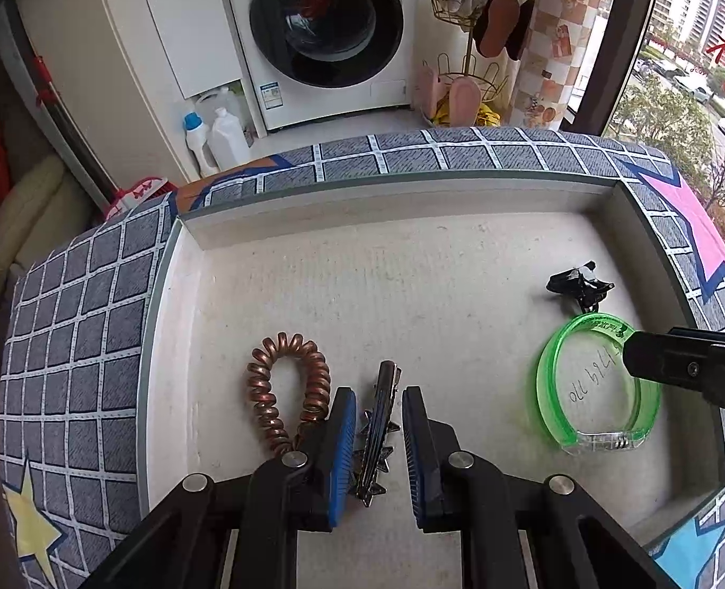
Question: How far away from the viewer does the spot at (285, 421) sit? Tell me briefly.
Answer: The camera is separated from the spot at (285, 421) by 14.2 centimetres.

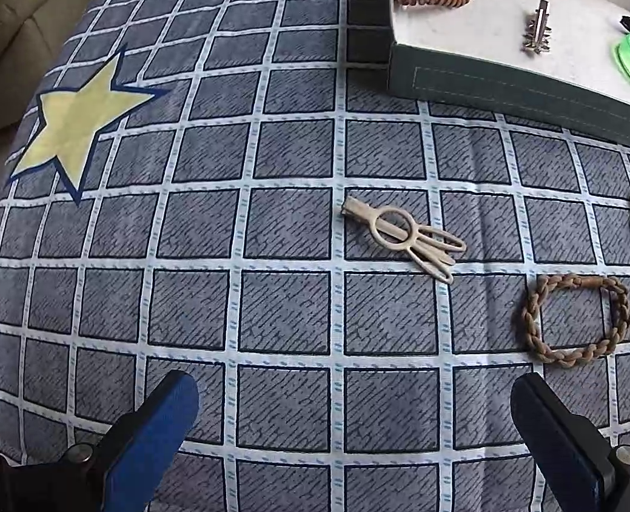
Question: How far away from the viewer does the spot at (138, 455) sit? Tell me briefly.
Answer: The camera is separated from the spot at (138, 455) by 7.2 centimetres.

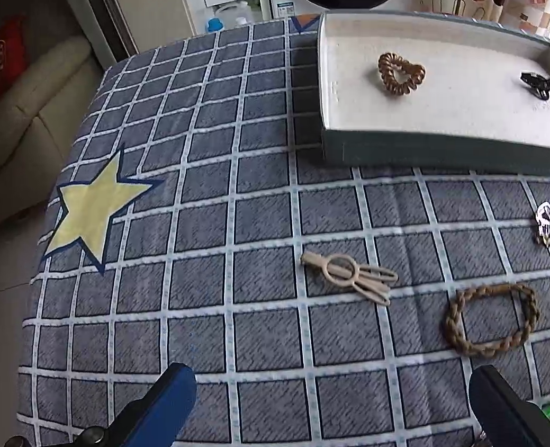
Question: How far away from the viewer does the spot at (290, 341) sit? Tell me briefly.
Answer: The camera is separated from the spot at (290, 341) by 16.8 centimetres.

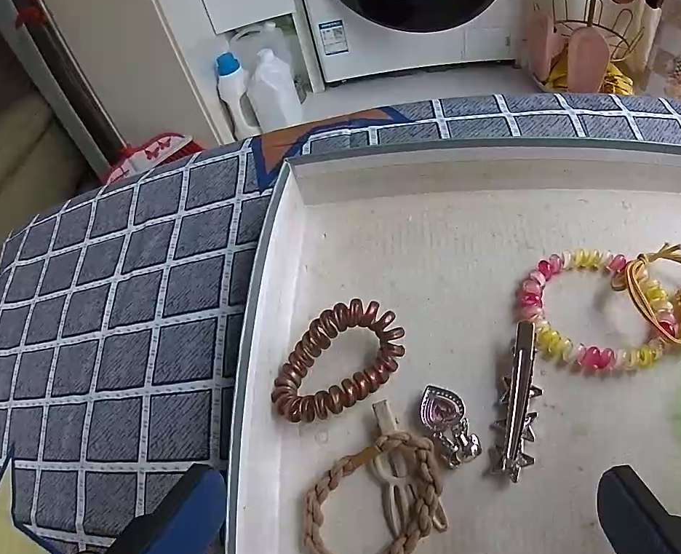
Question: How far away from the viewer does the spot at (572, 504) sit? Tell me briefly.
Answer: The camera is separated from the spot at (572, 504) by 13.7 centimetres.

